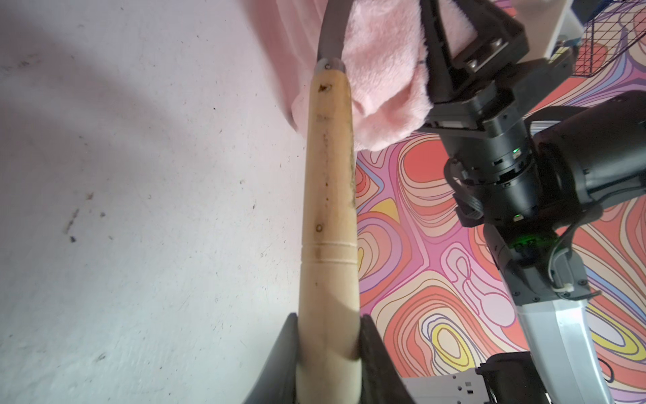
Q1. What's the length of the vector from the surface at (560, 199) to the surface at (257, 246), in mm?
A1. Roughly 276 mm.

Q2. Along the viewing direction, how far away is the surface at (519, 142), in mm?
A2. Roughly 173 mm.

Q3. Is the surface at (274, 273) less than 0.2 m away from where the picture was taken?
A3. No.

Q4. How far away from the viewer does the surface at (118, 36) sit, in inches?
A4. Roughly 4.0 in.

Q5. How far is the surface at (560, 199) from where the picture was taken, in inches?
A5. Roughly 7.5 in.

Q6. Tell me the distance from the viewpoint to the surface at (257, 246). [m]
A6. Roughly 0.234 m.

